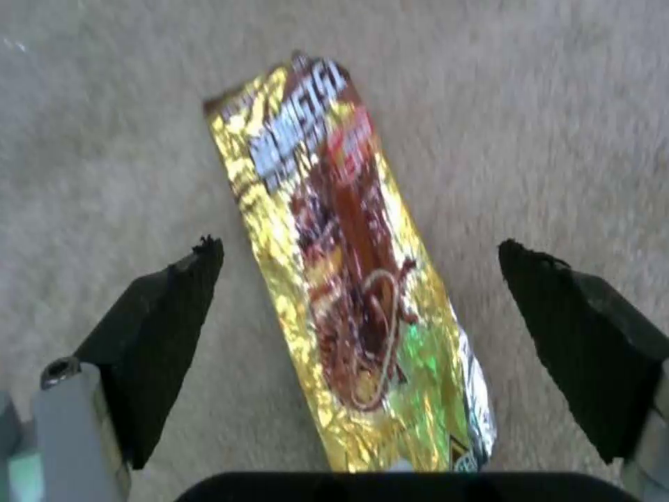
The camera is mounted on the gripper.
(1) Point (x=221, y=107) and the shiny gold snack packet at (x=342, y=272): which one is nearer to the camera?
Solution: shiny gold snack packet at (x=342, y=272)
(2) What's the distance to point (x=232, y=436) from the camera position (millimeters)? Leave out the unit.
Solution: 150
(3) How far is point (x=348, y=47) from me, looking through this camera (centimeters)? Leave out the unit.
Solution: 18.7
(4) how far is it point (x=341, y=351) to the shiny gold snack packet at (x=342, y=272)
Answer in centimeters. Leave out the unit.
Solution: 2.6
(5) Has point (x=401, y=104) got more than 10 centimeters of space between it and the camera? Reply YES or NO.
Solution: YES.
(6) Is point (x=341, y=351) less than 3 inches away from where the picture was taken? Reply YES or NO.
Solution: NO.
